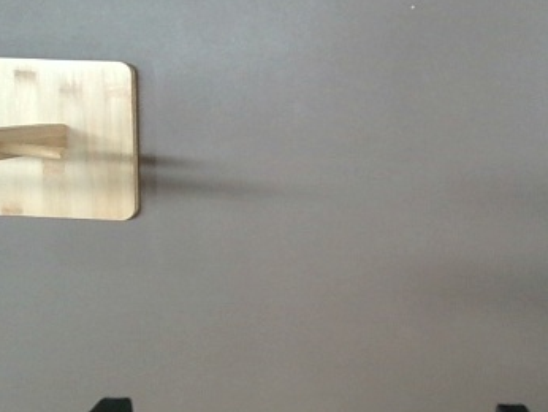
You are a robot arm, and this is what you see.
Depth reading at the surface at [510, 357]?
A) 1.091 m B) 0.628 m C) 1.895 m
B
Quick check: how far is the surface at [114, 10] from the surface at [152, 72]?
A) 0.139 m B) 0.098 m C) 0.069 m
C
Give me the range from the camera to the surface at [114, 10].
A) 0.322 m B) 0.629 m
B
Estimate the distance that separates the surface at [87, 349] and the surface at [404, 0].
A) 0.496 m B) 0.064 m C) 0.127 m D) 0.251 m
A
Depth reading at the surface at [87, 349]?
A) 0.381 m B) 0.698 m C) 1.280 m
B
How far away from the viewer does the surface at [434, 86] sit?
A) 0.593 m B) 1.033 m
A
